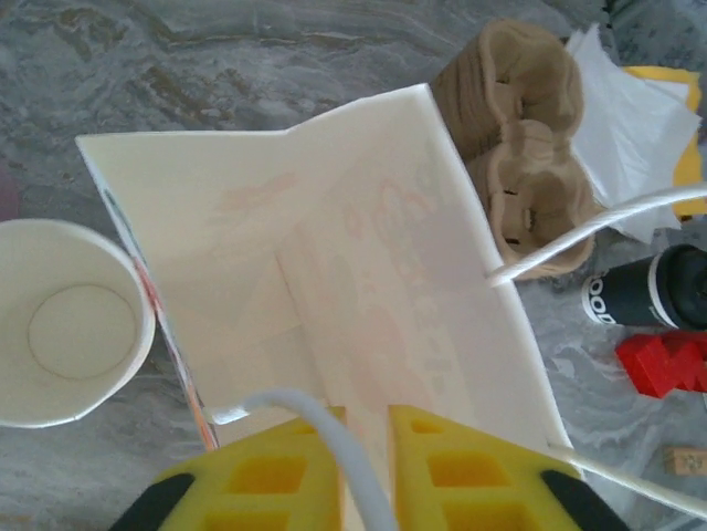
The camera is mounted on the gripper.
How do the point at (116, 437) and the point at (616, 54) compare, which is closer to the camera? point at (116, 437)
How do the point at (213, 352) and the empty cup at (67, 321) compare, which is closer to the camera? empty cup at (67, 321)
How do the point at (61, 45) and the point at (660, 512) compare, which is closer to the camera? point at (61, 45)
